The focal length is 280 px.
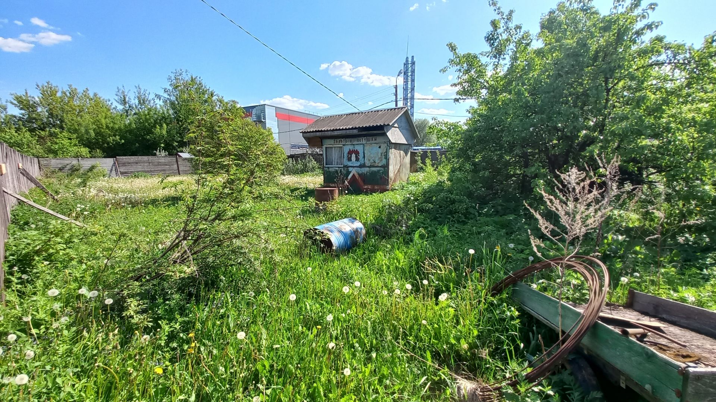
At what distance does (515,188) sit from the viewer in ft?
20.0

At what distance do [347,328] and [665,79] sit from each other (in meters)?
6.41

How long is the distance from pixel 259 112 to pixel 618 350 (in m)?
39.4

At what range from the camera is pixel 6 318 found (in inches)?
75.0

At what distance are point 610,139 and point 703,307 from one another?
3.03 metres

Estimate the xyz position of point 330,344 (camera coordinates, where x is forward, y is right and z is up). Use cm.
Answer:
(193, -19, -100)

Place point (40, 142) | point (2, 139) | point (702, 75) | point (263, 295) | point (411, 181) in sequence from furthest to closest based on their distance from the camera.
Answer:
point (40, 142), point (2, 139), point (411, 181), point (702, 75), point (263, 295)

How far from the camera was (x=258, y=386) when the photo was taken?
1.73m

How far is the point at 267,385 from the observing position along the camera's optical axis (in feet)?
6.11

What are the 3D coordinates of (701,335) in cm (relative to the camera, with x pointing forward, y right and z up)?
(196, 243, -95)

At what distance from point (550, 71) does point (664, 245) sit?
3268mm

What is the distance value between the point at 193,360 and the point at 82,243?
2973mm

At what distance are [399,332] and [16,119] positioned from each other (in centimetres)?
4097

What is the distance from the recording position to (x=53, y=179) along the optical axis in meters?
8.05

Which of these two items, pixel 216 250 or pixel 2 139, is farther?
pixel 2 139

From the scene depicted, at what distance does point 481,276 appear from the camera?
10.4 feet

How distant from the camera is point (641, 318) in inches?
87.0

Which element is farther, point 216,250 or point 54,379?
point 216,250

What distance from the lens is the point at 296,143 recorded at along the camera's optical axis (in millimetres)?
41250

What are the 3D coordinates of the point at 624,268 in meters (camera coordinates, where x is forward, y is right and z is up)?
(3.08, 2.95, -0.75)

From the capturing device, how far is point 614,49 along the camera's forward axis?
4.59m

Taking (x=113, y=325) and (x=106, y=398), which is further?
(x=113, y=325)

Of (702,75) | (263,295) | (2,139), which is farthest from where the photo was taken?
(2,139)
